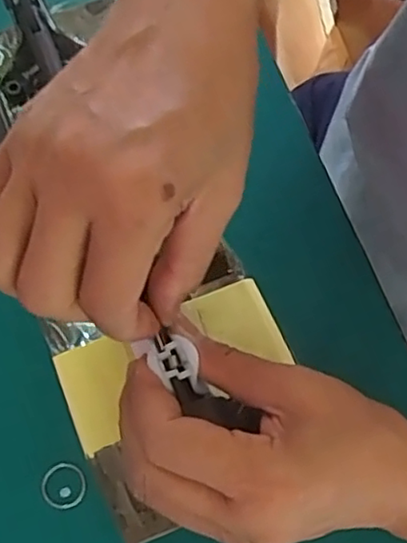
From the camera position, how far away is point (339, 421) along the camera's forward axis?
0.245 metres

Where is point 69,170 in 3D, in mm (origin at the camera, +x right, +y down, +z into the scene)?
(-41, -31, 202)

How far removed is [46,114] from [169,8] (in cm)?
5.5

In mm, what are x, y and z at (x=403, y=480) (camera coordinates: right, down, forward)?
(81, 85, 246)

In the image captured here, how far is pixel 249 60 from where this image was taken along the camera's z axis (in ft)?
0.749

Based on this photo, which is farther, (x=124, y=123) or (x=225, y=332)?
(x=225, y=332)

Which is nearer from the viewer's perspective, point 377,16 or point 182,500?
point 182,500

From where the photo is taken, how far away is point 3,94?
325 millimetres

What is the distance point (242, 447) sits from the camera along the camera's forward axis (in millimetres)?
228

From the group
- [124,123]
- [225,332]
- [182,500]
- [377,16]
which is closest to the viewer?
[124,123]

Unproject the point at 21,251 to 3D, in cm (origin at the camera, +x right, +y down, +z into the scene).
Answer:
(-6.2, -0.6, 22.3)

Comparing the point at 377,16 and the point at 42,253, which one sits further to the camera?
the point at 377,16

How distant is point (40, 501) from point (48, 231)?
14.8 centimetres

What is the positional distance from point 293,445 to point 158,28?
0.155 m

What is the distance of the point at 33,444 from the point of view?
12.03 inches

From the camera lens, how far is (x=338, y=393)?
260mm

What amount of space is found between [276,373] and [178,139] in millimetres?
108

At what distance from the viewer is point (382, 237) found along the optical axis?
38.0cm

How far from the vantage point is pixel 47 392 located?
312 mm

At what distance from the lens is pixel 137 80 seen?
0.213m

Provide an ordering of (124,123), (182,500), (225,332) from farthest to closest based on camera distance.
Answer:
(225,332) > (182,500) > (124,123)

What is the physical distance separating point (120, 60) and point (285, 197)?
13.7cm

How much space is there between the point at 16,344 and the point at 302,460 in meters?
0.163
